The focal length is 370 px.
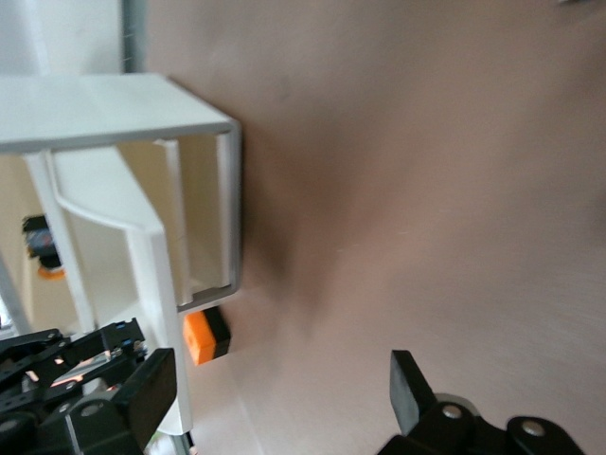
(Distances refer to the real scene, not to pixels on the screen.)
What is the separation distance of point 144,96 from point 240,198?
0.198 metres

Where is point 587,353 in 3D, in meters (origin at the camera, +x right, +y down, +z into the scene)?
(0.146, 0.063, 0.188)

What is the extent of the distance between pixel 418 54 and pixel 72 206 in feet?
0.925

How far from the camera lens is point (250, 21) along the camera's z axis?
0.403 metres

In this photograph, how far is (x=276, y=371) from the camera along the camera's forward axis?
542 mm

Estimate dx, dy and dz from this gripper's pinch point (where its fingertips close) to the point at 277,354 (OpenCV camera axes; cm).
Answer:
(-3.0, 11.2, 35.9)

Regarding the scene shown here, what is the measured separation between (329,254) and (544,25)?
0.244 m

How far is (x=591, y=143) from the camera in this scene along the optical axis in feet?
0.557

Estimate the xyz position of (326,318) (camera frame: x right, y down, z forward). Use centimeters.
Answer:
(2.2, 9.3, 39.5)

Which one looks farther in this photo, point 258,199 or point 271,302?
point 271,302

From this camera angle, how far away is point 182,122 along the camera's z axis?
0.423 m

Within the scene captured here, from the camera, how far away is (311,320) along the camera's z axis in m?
0.424

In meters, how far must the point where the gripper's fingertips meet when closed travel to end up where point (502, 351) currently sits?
0.149

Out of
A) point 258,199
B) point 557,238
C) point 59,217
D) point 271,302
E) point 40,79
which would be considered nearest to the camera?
point 557,238

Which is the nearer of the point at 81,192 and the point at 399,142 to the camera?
the point at 399,142

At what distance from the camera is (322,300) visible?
15.55 inches

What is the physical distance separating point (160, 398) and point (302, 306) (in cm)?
30.4

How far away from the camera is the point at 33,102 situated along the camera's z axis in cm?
44.5

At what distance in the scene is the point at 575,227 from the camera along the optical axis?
18.2 centimetres

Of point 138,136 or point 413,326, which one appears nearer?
point 413,326

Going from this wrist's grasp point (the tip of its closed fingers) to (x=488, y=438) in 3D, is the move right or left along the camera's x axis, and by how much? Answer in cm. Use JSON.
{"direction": "right", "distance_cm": 6.1}

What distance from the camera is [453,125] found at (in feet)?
0.742

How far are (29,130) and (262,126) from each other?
235mm

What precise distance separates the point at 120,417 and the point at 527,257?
20.7 cm

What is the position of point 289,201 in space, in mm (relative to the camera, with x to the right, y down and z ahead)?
(-19, -34, 412)

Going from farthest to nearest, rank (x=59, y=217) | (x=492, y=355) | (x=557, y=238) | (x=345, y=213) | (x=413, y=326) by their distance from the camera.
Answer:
(x=59, y=217), (x=345, y=213), (x=413, y=326), (x=492, y=355), (x=557, y=238)

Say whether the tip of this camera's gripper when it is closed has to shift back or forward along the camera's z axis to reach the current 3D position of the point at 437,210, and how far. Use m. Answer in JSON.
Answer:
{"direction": "forward", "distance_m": 0.084}
